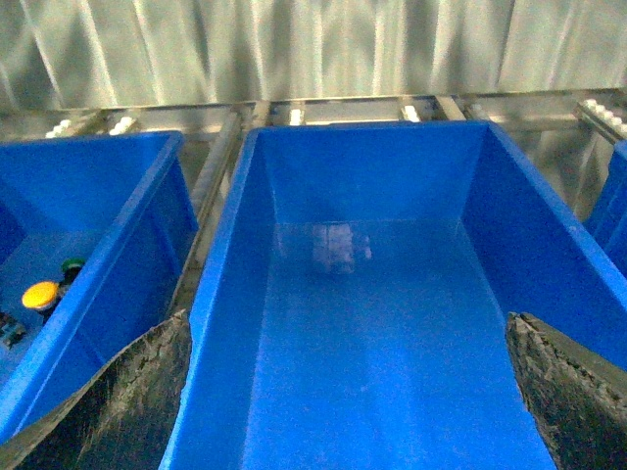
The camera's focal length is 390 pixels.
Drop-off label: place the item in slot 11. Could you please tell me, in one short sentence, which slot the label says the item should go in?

The item should go in slot 11.

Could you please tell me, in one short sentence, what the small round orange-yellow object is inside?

It is inside the blue bin on the left.

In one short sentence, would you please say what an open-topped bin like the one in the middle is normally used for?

It is normally used for holding, storing or sorting items.

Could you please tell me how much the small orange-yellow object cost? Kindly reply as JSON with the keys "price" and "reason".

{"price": null, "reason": "The price cannot be told from the photo."}

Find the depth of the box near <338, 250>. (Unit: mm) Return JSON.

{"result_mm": 622}

